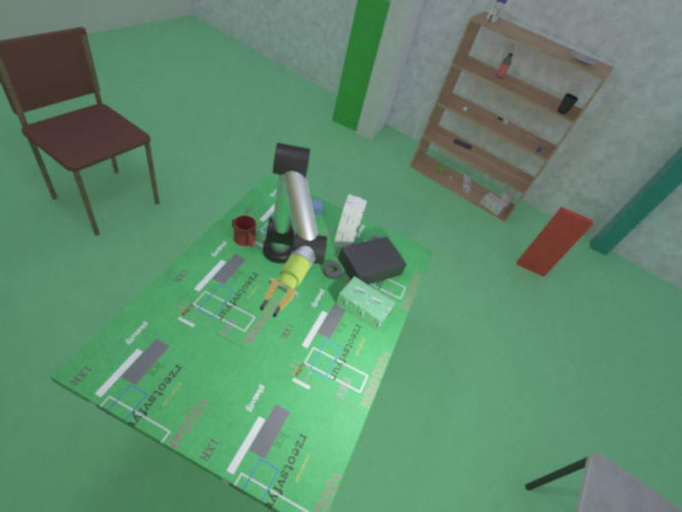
> I'd like the distance from the camera to the spot at pixel (268, 171). (in metres)
2.86 m
> Can you tell me which is farther away, the mug at (245, 235) or the spot at pixel (281, 279)?
the mug at (245, 235)
> Please report the distance between the lens and the spot at pixel (302, 235). (in metres)
1.18 m
> Give me the range from the camera to the box at (365, 303). (in metres)
1.32 m
> distance from camera to the spot at pixel (380, 299)? (in metres)
1.34 m
